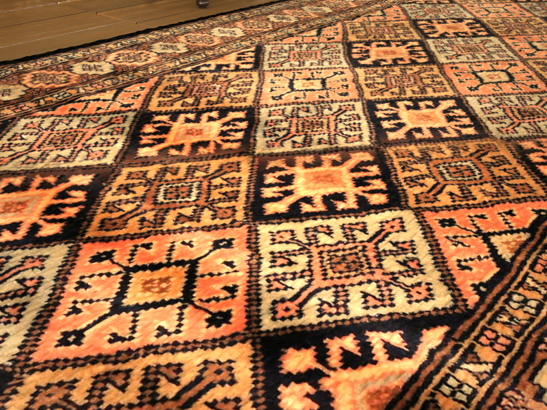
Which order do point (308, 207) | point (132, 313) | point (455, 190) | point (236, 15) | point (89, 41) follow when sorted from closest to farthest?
1. point (132, 313)
2. point (308, 207)
3. point (455, 190)
4. point (89, 41)
5. point (236, 15)

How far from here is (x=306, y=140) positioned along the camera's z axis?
3.36m

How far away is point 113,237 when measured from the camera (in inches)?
96.2

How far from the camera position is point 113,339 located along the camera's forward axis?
1921 mm

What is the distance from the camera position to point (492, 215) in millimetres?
2729

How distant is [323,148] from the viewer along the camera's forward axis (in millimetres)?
3274

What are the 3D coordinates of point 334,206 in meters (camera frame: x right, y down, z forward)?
(0.27, 0.01, 2.73)

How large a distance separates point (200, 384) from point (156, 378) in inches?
5.2

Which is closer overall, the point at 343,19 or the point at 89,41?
the point at 89,41

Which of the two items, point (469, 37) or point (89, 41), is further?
point (469, 37)

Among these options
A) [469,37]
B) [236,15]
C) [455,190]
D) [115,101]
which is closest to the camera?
[455,190]

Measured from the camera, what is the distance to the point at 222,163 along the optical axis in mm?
3078

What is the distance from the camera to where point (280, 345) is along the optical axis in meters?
1.93

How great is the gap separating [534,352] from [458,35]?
4201mm

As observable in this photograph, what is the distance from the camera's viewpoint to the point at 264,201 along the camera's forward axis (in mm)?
2746

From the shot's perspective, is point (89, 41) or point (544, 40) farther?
point (544, 40)

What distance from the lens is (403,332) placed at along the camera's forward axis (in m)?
2.02

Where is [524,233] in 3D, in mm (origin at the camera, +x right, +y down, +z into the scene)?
(1065, 123, 2598)

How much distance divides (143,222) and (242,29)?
3.31 metres

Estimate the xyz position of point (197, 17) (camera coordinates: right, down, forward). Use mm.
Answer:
(-728, -1796, 5872)

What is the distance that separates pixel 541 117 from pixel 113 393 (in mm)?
3140

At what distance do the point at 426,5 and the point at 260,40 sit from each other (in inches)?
93.7

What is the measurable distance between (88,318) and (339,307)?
0.85 metres
